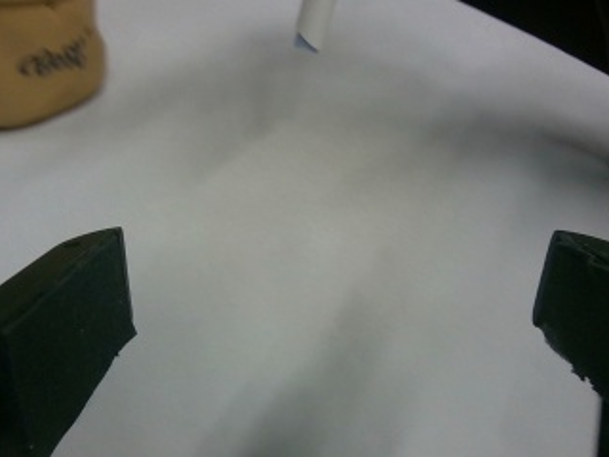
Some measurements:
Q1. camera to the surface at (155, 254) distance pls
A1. roughly 0.173 m

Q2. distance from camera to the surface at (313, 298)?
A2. roughly 0.180 m

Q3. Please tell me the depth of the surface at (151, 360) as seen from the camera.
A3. roughly 0.145 m

